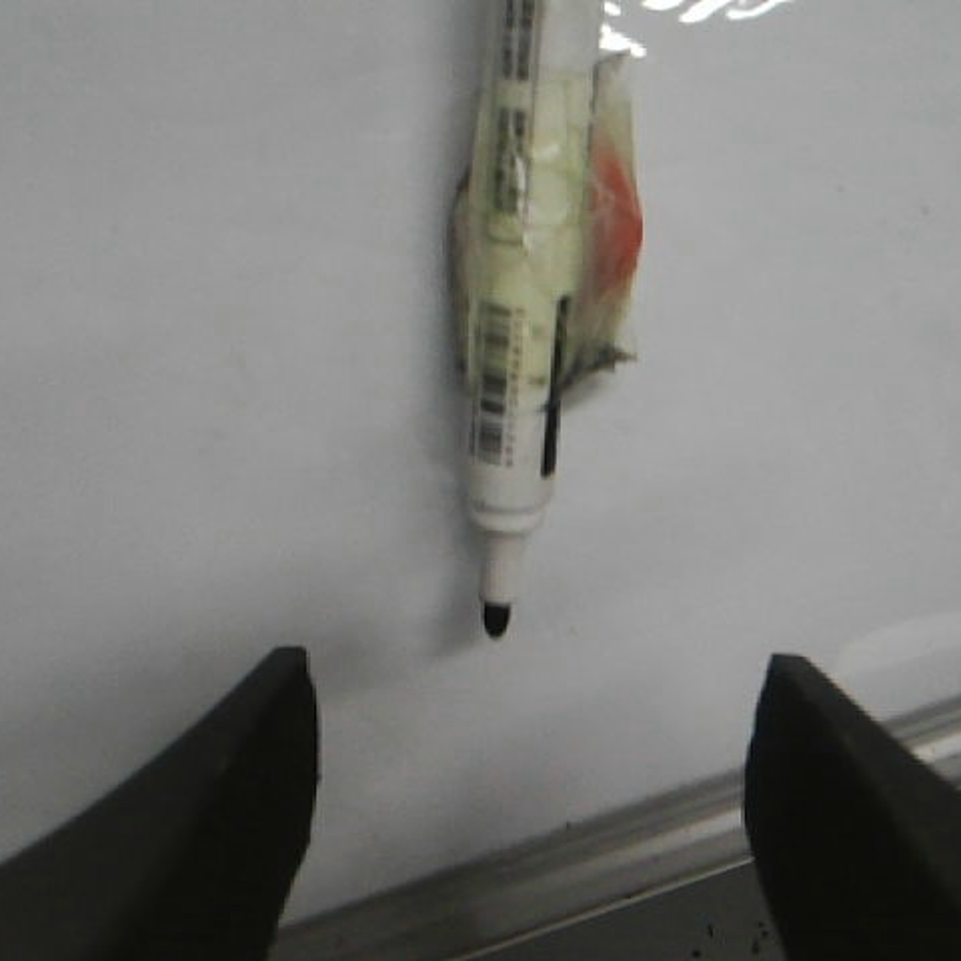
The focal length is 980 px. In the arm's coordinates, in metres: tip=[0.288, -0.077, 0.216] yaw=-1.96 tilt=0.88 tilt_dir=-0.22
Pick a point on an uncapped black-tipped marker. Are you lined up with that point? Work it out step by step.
Uncapped black-tipped marker: at (511, 361)
Spot straight below the gripper: (612, 841)
Gap right in the image: about -0.005 m
Gap up in the image: about 0.051 m
Image right, in the arm's axes = (cos(yaw), sin(yaw)) = (cos(-1.96), sin(-1.96)) = (-0.379, -0.925)
Image up, in the arm's axes = (-sin(yaw), cos(yaw)) = (0.925, -0.379)
Move = gap right * image right + gap up * image up = -0.005 * (-0.379, -0.925) + 0.051 * (0.925, -0.379) = (0.049, -0.015) m
New position = tip + move = (0.288, -0.077) + (0.049, -0.015) = (0.337, -0.092) m
Length of the move = sqrt(0.049^2 + (-0.015)^2) = 0.051 m
Lined up (within 0.02 m)? 0.051 >= 0.02, so no
